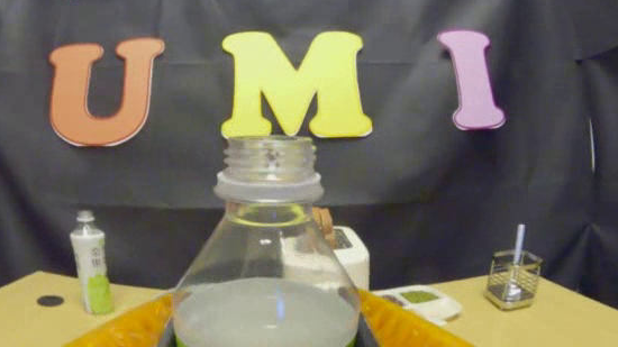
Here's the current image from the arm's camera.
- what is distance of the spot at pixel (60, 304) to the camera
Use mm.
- ~508 millimeters
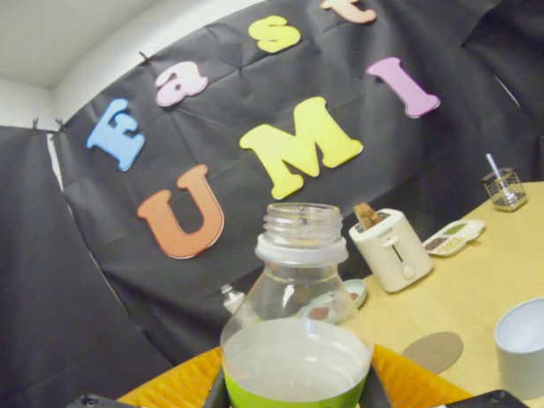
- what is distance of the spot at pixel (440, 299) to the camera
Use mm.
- ~425 millimeters
